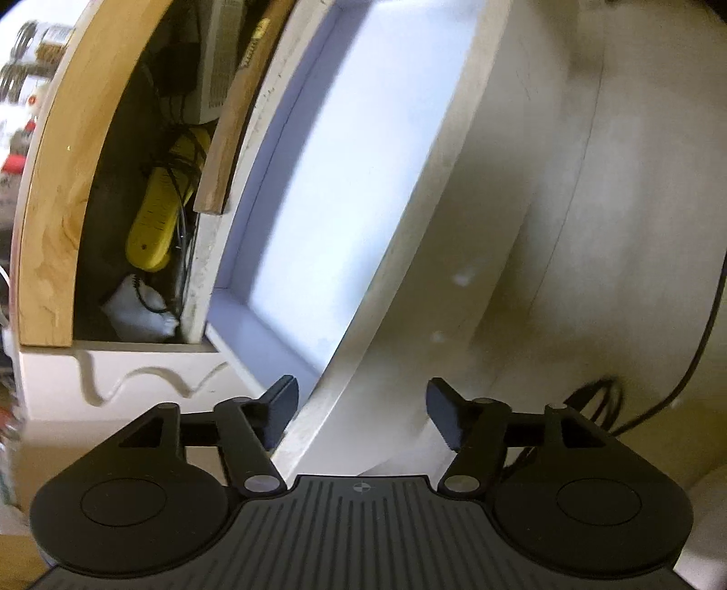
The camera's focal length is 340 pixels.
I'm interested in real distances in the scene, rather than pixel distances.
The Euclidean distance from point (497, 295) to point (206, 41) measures three hundred sixty-six millimetres.
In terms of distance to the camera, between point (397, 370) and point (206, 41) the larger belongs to point (206, 41).
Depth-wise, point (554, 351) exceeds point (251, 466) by one hundred ninety-one millimetres.
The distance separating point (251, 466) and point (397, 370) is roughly one hundred sixteen millimetres.
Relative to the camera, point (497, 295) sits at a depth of two hundred ninety-four millimetres.
